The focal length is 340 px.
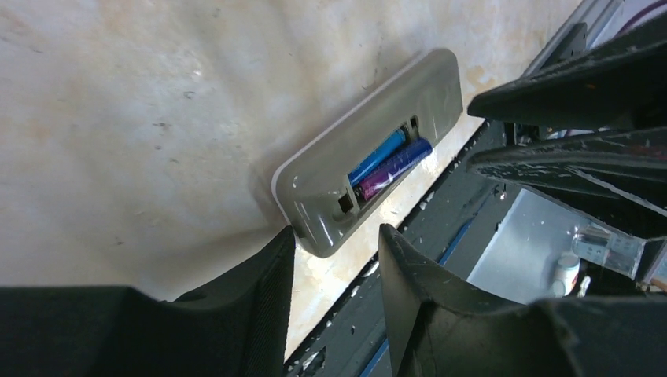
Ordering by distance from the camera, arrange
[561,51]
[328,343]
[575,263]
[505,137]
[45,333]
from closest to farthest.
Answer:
[45,333]
[328,343]
[505,137]
[561,51]
[575,263]

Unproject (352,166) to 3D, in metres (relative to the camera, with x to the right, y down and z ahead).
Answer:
(0.006, -0.010, 0.146)

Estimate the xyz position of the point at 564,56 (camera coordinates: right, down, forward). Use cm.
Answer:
(23.6, -13.8, 35.2)

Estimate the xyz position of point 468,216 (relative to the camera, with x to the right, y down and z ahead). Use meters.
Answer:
(0.108, 0.023, 0.284)

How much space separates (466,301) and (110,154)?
4.13 inches

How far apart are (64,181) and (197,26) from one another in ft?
0.20

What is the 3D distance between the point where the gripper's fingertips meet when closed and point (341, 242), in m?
0.005

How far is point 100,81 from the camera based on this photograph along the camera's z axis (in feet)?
0.31

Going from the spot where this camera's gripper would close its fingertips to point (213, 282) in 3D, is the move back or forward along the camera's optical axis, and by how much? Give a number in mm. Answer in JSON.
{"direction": "back", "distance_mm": 64}

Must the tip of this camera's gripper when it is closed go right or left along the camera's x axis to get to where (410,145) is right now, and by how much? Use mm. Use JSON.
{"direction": "right", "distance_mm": 35}

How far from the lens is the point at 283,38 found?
0.13 m

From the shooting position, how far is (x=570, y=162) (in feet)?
0.40

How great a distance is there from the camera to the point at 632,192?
12.5 cm

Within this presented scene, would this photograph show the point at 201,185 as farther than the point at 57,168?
Yes

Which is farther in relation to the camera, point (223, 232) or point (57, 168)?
point (223, 232)

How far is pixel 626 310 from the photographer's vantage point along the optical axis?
0.03m

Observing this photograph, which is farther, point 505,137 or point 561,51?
point 561,51

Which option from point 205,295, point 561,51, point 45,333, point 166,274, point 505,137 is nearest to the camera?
point 45,333

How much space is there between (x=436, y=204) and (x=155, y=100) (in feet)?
0.64

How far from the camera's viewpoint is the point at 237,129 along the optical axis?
0.418ft

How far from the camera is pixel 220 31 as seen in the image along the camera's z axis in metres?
0.12

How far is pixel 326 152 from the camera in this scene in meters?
0.14

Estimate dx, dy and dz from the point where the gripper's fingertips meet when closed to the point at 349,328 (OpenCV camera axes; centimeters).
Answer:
(0.6, 6.6, 5.7)

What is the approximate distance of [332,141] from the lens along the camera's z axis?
5.55 inches

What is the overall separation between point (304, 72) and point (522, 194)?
0.32 meters

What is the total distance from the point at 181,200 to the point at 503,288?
395 mm

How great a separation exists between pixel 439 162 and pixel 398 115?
91mm
